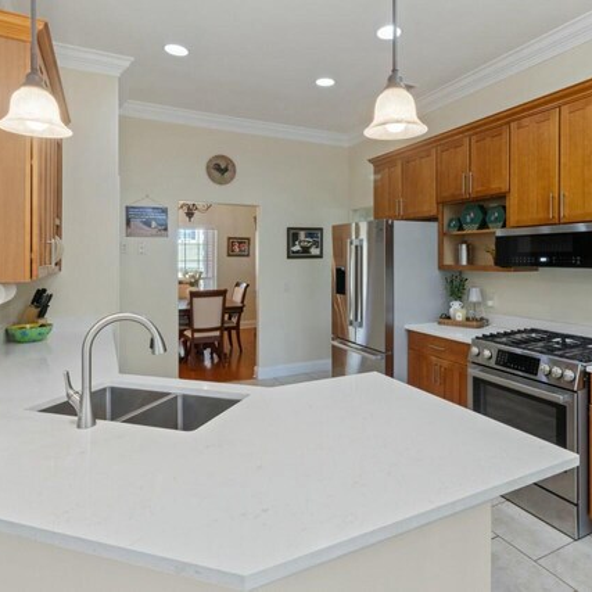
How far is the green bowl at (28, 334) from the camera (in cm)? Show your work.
Opposite edges: (5, 334), (51, 332)
True span ≈ 28.8 cm
Apparent span = √((51 − 5)² + (334 − 332)²) = 46 px
Focal length ≈ 460 px
Depth = focal length × true span / apparent span = 460 × 28.8 / 46 = 288.0 cm
